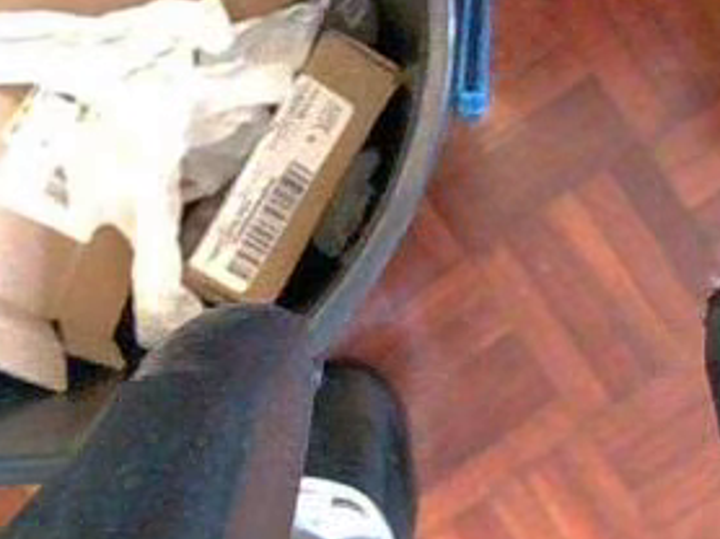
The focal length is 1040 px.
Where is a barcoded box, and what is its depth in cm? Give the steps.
Pixel: (283, 164)
Edge pixels: (255, 154), (333, 200)
Size in the image = sqrt((333 - 255)^2 + (200 - 154)^2) = 91 px
Real size: about 3.8 cm
Distance from the camera = focal length * real size / size in the image = 1040 * 3.8 / 91 = 43.4 cm
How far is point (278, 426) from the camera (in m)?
0.083
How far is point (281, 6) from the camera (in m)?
0.450
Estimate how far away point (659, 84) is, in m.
0.623
